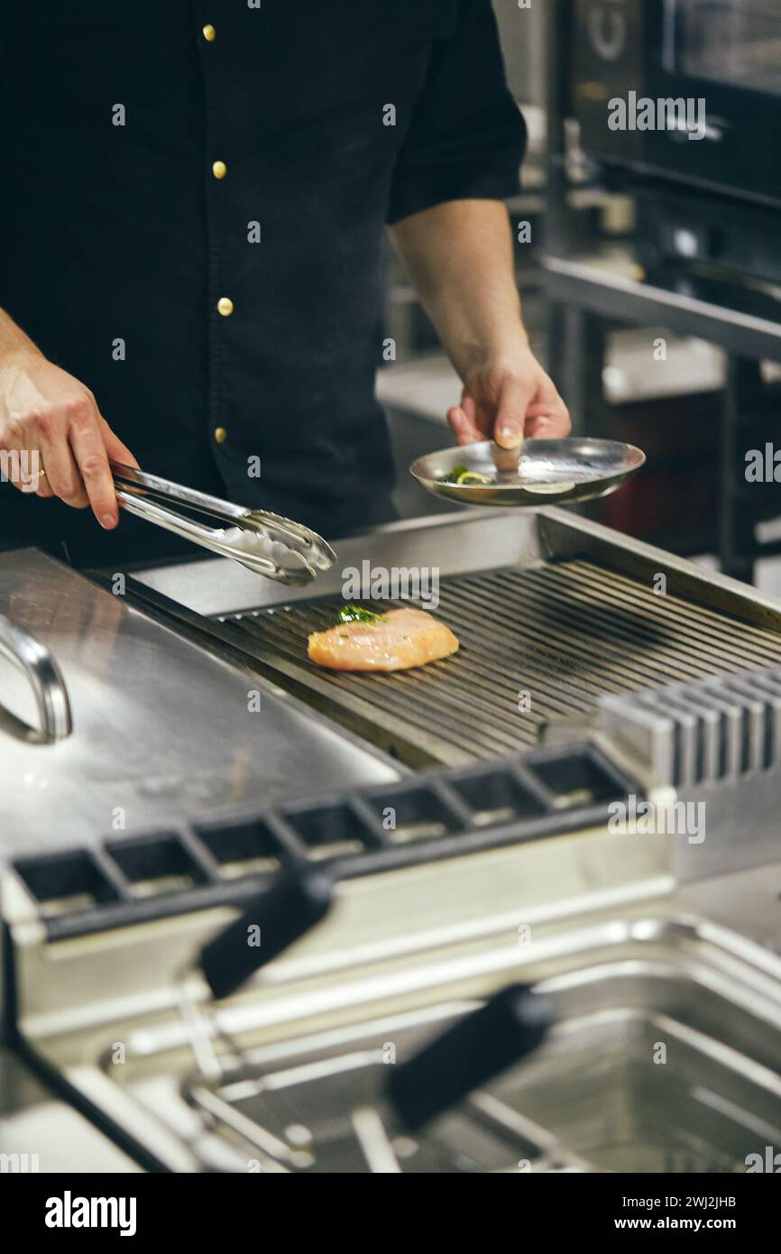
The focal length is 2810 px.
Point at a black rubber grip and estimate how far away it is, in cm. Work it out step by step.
Position in the image: (469, 1055)
Endpoints: (394, 1109), (548, 997)
Apparent size = sqrt((548 - 394)^2 + (1109 - 997)^2) = 190 px
True size: about 11.8 cm
Depth = focal length * true size / apparent size = 2810 * 11.8 / 190 = 174.5 cm
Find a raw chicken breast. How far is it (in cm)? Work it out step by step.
Position in the image: (384, 642)
Endpoints: (310, 651), (454, 636)
Apparent size = sqrt((454 - 310)^2 + (651 - 636)^2) = 145 px
True size: about 12.2 cm
Depth = focal length * true size / apparent size = 2810 * 12.2 / 145 = 236.4 cm
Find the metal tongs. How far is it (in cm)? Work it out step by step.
Position in the image: (236, 530)
Endpoints: (115, 482), (328, 567)
Apparent size = sqrt((328 - 115)^2 + (567 - 482)^2) = 229 px
True size: about 19.1 cm
Depth = focal length * true size / apparent size = 2810 * 19.1 / 229 = 234.4 cm
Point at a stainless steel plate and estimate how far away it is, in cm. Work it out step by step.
Position in the image: (533, 472)
Endpoints: (415, 476), (643, 462)
Apparent size = sqrt((643 - 415)^2 + (476 - 462)^2) = 228 px
True size: about 21.5 cm
Depth = focal length * true size / apparent size = 2810 * 21.5 / 228 = 265.0 cm
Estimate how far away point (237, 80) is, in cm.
275.1
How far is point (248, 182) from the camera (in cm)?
279.0
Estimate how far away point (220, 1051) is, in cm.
188.9
